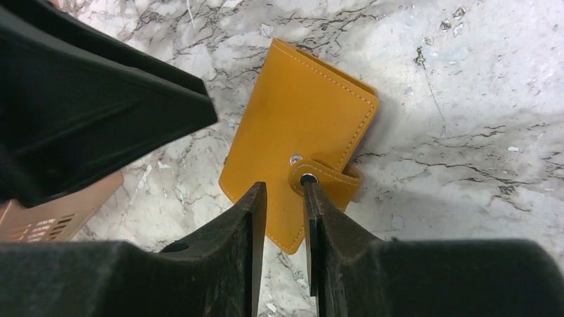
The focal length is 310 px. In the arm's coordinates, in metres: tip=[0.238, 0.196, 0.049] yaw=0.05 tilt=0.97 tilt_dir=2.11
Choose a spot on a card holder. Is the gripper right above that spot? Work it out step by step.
Card holder: at (313, 106)
Going straight down, the gripper lands at: (303, 183)
Gap right in the picture ≈ 0.004 m
Gap up in the picture ≈ 0.041 m
Picture right, in the arm's axes = (cos(yaw), sin(yaw)) = (cos(0.05), sin(0.05)) = (0.999, 0.050)
Picture up, in the arm's axes = (-sin(yaw), cos(yaw)) = (-0.050, 0.999)
Move = gap right × picture right + gap up × picture up = 0.004 × (0.999, 0.050) + 0.041 × (-0.050, 0.999) = (0.002, 0.041) m
Goal = tip + move = (0.238, 0.196) + (0.002, 0.041) = (0.240, 0.237) m
Distance to move = √(0.002² + 0.041²) = 0.041 m
Lined up (within 0.02 m)? 0.041 ≥ 0.02, so no
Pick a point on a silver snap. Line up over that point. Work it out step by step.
Silver snap: at (296, 157)
Going straight down, the gripper lands at: (303, 183)
Gap right in the picture ≈ -0.007 m
Gap up in the picture ≈ 0.013 m
Picture right, in the arm's axes = (cos(yaw), sin(yaw)) = (cos(0.05), sin(0.05)) = (0.999, 0.050)
Picture up, in the arm's axes = (-sin(yaw), cos(yaw)) = (-0.050, 0.999)
Move = gap right × picture right + gap up × picture up = -0.007 × (0.999, 0.050) + 0.013 × (-0.050, 0.999) = (-0.008, 0.013) m
Goal = tip + move = (0.238, 0.196) + (-0.008, 0.013) = (0.230, 0.209) m
Distance to move = √((-0.008)² + 0.013²) = 0.015 m
Lined up before the move (within 0.02 m)? 0.015 < 0.02, so yes
